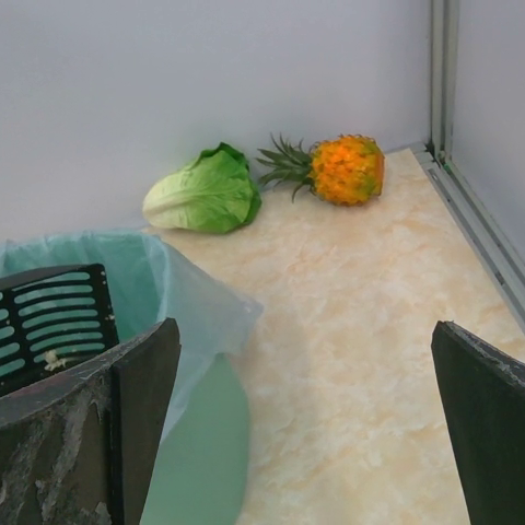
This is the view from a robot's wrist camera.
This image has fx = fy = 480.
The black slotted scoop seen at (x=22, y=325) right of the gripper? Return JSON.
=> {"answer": false}
